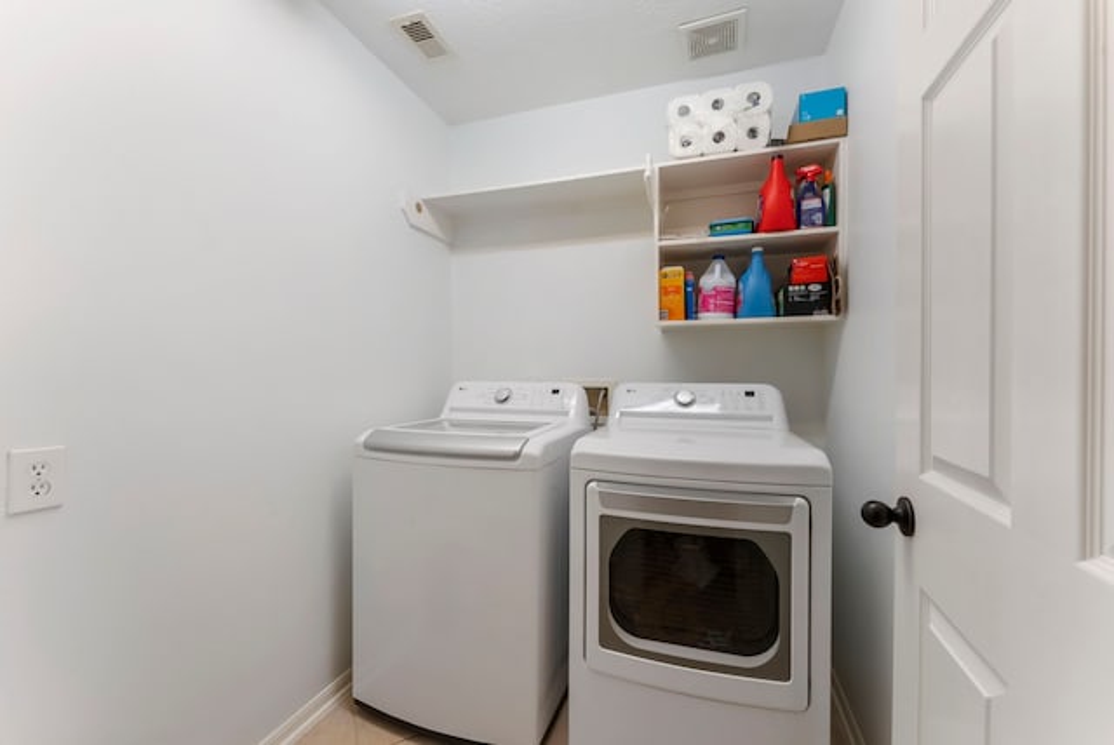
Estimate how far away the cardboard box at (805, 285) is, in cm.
160.7
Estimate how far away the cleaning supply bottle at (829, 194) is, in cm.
161.1
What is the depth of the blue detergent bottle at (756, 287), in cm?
171.2
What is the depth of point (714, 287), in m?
1.743
